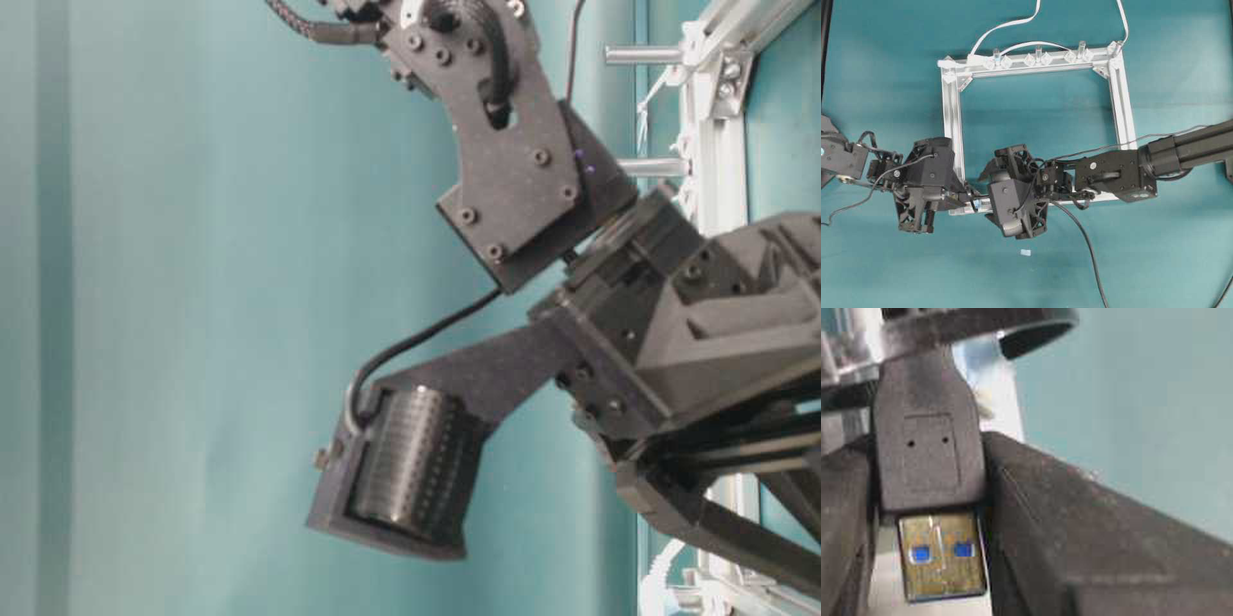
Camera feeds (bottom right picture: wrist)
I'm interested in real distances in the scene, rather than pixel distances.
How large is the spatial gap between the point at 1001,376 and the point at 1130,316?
0.056 meters

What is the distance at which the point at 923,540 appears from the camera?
13.1cm

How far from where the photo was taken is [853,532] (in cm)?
11.7

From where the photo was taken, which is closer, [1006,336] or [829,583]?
[829,583]

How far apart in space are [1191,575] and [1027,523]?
0.071 feet

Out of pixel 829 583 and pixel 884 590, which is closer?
pixel 829 583

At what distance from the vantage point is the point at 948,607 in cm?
18.1

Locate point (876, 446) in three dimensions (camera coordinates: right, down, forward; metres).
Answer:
(-0.020, -0.002, 0.132)

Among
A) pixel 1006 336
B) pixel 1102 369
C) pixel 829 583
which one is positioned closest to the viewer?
pixel 829 583

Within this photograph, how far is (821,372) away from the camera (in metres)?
0.111

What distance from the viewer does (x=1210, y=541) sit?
0.102 m

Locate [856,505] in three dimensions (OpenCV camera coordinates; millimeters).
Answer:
(-20, 5, 118)

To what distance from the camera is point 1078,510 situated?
0.352ft

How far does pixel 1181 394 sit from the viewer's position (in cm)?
22.7

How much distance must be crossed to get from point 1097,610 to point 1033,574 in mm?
20

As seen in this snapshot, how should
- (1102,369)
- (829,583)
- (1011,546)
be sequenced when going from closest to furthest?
1. (829,583)
2. (1011,546)
3. (1102,369)

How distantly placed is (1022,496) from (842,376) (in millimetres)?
25

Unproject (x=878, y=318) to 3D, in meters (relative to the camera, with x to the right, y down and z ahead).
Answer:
(-0.027, -0.026, 0.179)

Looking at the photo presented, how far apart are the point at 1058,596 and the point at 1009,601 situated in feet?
0.127

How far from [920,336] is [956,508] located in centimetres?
2.5

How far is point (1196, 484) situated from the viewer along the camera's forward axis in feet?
0.743

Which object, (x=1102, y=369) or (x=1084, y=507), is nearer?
(x=1084, y=507)

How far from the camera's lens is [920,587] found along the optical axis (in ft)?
0.426
